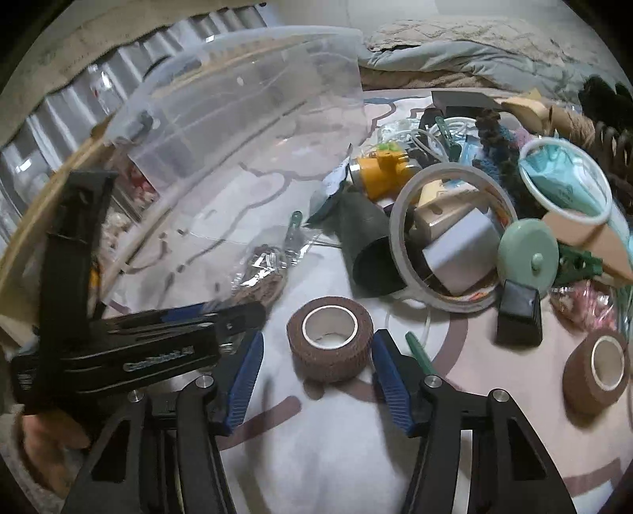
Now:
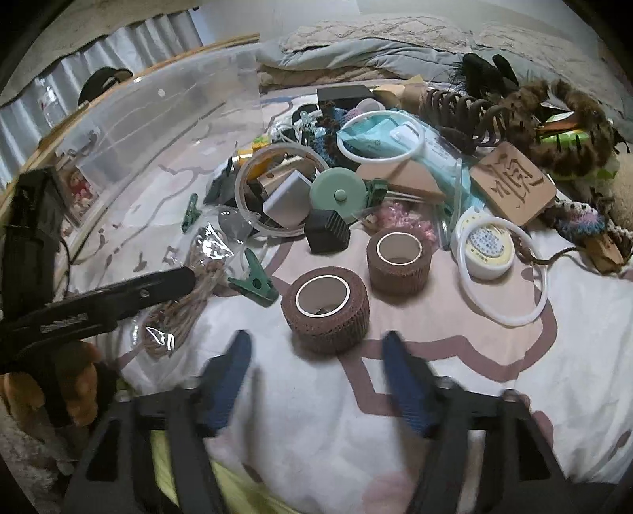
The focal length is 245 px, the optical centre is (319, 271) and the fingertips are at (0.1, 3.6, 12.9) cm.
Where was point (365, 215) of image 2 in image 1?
[559, 294]
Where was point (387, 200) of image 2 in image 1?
[586, 279]
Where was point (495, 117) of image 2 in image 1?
out of view
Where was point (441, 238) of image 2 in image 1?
[622, 333]
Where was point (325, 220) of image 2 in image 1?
[528, 303]
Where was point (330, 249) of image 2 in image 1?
[520, 341]
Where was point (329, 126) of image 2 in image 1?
[503, 148]
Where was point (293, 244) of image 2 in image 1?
[468, 326]
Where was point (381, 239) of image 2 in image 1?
[593, 348]
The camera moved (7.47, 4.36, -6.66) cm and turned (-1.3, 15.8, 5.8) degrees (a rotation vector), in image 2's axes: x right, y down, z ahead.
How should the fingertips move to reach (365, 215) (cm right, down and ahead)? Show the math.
In image 1: (559, 294)
Lens distortion: too large to triangulate
Depth ≈ 18.7 cm
Right of the camera ≈ 3.7 cm
Down from the camera ≈ -4.5 cm
From the fingertips = (right, down, depth) − fingertips = (3.7, -4.5, 18.7) − (0.1, 3.6, 12.9) = (3.6, -8.1, 5.8) cm
Between the fingers? no
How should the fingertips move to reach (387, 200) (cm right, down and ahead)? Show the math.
In image 1: (586, 279)
Lens distortion: too large to triangulate
Depth ≈ 18.3 cm
Right of the camera ≈ 5.5 cm
Down from the camera ≈ -5.6 cm
From the fingertips = (right, down, depth) − fingertips = (5.5, -5.6, 18.3) − (0.1, 3.6, 12.9) = (5.4, -9.2, 5.4) cm
Between the fingers? no
